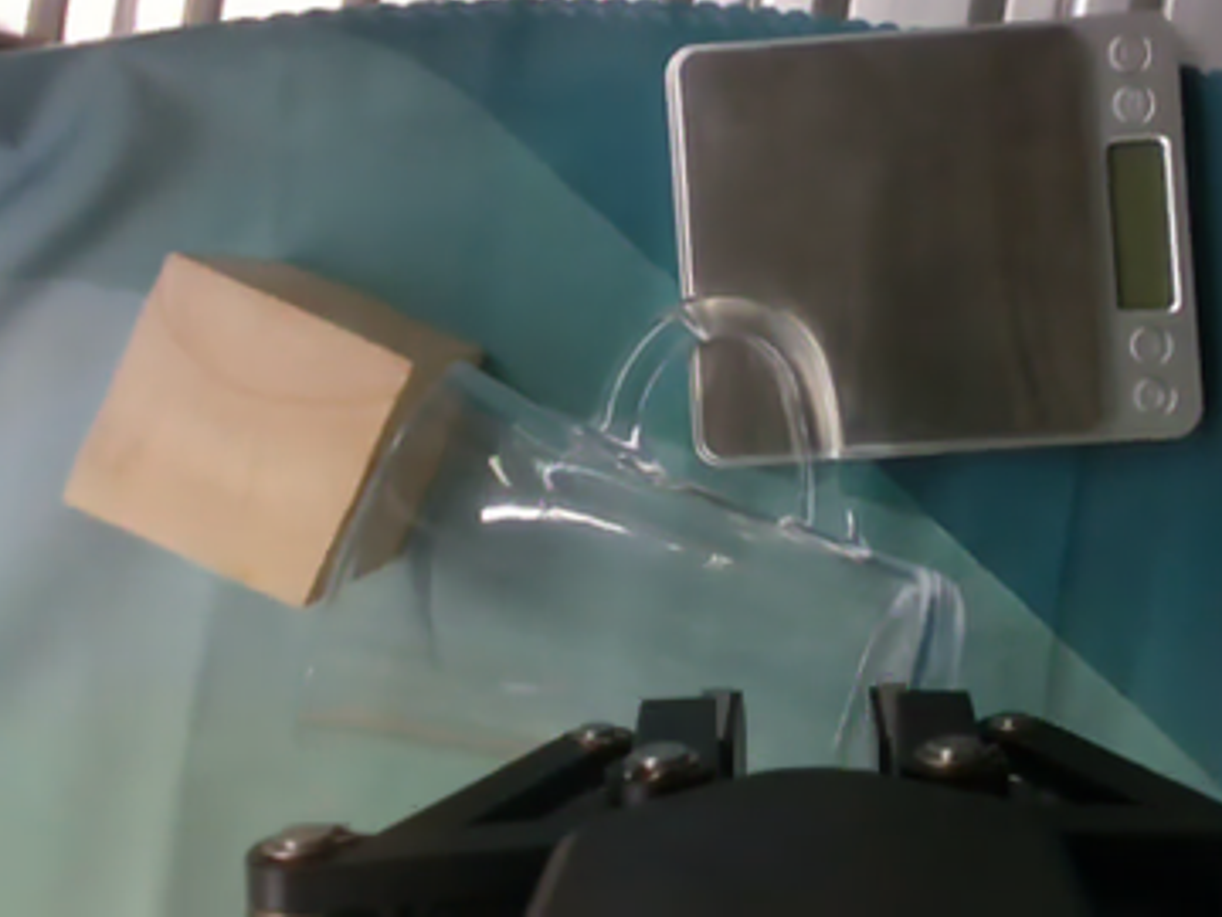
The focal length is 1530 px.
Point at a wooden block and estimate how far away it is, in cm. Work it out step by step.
Position in the image: (276, 371)
Opposite edges: (124, 358), (371, 470)
Size in the image = sqrt((371 - 124)^2 + (470 - 358)^2) = 271 px
Physical size: about 6.0 cm
Depth = focal length * physical size / size in the image = 1530 * 6.0 / 271 = 33.9 cm
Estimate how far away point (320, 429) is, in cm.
33.6
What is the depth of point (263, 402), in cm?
33.6
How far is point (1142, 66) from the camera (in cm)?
37.8
